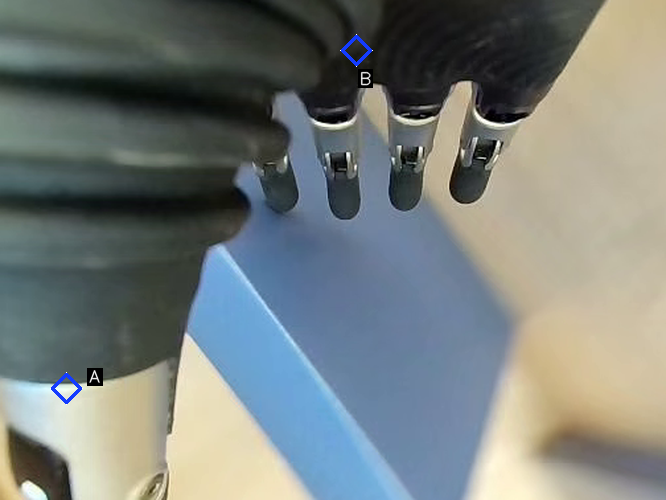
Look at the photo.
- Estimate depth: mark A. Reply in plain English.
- Relative to the camera, mark A sits at a depth of 6.6 cm.
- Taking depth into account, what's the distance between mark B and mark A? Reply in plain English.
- The 3D distance between mark B and mark A comes to 7.7 cm.
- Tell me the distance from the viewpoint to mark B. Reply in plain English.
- Mark B lies at roughly 7.8 cm from the camera.
